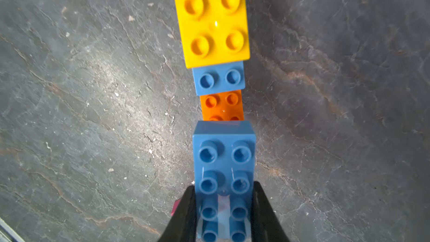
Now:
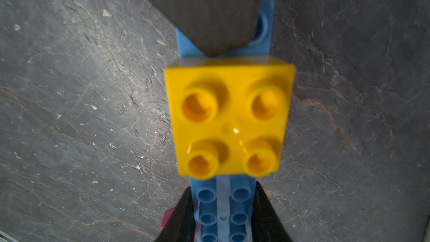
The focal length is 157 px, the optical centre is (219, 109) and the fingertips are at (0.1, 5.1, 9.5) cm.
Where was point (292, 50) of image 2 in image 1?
[271, 32]
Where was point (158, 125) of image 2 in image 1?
[168, 107]
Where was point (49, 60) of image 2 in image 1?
[87, 57]
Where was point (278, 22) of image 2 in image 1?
[256, 12]
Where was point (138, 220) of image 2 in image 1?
[149, 214]
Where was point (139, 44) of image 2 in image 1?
[154, 38]
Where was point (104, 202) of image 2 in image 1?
[118, 193]
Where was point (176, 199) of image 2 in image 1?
[185, 185]
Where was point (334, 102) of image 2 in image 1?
[315, 73]
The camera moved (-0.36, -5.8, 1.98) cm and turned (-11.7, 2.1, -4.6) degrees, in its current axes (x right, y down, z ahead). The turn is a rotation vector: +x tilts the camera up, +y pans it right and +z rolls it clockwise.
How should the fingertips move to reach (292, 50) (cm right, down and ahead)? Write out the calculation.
Match in image 1: (271, 32)
Lens distortion: small
With the camera's turn undone = (271, 32) rotated by (11.7, -2.1, 4.6) degrees = (279, -6)
Parallax in y = -6 − 50 = -56 px
Pixels from centre = -6 − 109 = -115 px
Depth = (focal length × move down − pixels from centre × move ahead) / parallax = (157 × (-5.8) − (-115) × 1.98) / (-56) = (-910.6 − (-227.7)) / (-56) = -682.9 / (-56) = 12.2 cm
Right of the camera ≈ 5.7 cm
Down from the camera ≈ -4.3 cm
Offset = (right, down, depth) − fingertips = (5.7, -4.3, 12.2) − (0.1, 5.1, 9.5) = (5.6, -9.4, 2.7) cm
Is that point where the fingertips would close? no
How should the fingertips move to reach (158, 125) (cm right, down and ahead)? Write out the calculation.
Match in image 1: (168, 107)
Lens distortion: small
With the camera's turn undone = (168, 107) rotated by (11.7, -2.1, 4.6) degrees = (162, 70)
Parallax in y = 70 − 125 = -55 px
Pixels from centre = 70 − 109 = -39 px
Depth = (focal length × move down − pixels from centre × move ahead) / parallax = (157 × (-5.8) − (-39) × 1.98) / (-55) = (-910.6 − (-77.22)) / (-55) = -833.38 / (-55) = 15.2 cm
Right of the camera = (x − centre x) × depth / focal length = (158 − 219) × 15.2 / 157 = -5.9 cm
Down from the camera = (y − centre y) × depth / focal length = (125 − 109) × 15.2 / 157 = 1.5 cm
Offset = (right, down, depth) − fingertips = (-5.9, 1.5, 15.2) − (0.1, 5.1, 9.5) = (-6.0, -3.6, 5.7) cm
Is that point where the fingertips would close? no
